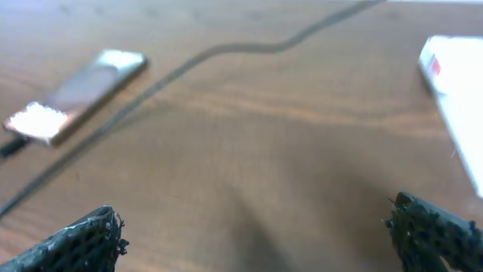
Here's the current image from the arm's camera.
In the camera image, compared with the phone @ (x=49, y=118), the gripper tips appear lower.
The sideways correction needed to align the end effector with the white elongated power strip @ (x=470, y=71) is 205 mm right.
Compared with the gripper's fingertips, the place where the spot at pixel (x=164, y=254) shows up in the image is lower.
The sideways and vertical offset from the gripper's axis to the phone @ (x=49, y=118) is 211 mm left and 46 mm down.
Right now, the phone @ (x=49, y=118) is 288 mm from the gripper tips.
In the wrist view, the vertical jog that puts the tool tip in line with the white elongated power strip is 10 mm up.
